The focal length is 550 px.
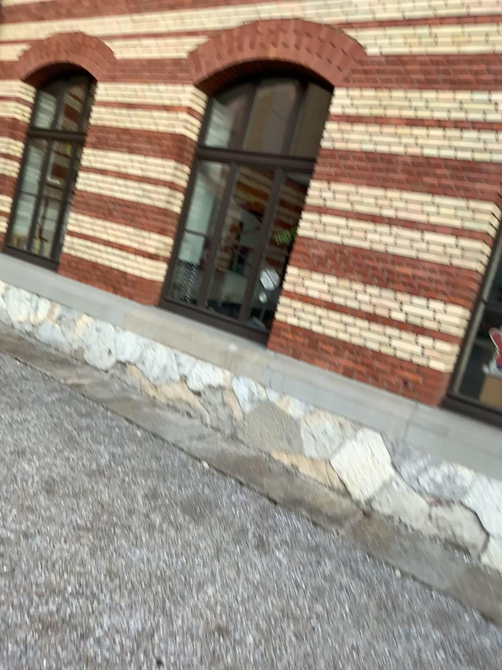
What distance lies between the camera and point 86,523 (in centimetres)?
320

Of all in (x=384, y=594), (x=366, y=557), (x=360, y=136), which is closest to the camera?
(x=384, y=594)

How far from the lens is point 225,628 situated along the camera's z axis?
8.52 feet

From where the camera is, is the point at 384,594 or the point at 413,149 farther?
the point at 413,149

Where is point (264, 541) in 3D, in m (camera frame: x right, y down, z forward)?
(0.09, 1.37, 3.56)

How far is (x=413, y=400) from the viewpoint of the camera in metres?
4.30

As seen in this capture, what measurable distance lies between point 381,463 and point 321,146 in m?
2.76

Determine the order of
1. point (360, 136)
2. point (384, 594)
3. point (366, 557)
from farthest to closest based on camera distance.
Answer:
1. point (360, 136)
2. point (366, 557)
3. point (384, 594)

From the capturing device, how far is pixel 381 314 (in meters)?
4.47

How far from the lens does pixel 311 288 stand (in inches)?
191

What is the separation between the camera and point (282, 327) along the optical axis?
498cm

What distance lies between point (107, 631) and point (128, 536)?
81 cm

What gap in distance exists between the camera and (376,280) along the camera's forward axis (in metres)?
4.51

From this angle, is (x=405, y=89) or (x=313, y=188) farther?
(x=313, y=188)

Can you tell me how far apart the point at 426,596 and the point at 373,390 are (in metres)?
1.57

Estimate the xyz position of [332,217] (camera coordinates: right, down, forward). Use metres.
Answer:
(0.71, -0.96, 4.81)

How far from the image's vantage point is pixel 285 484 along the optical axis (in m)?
4.49

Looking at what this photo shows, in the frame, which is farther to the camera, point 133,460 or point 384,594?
point 133,460

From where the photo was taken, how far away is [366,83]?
15.3 ft

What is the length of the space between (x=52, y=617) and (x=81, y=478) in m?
1.41

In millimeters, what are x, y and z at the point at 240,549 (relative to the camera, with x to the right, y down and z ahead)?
(-59, 1349, 3377)

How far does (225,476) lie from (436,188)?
2.80m

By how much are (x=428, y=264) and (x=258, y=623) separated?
2.82 meters
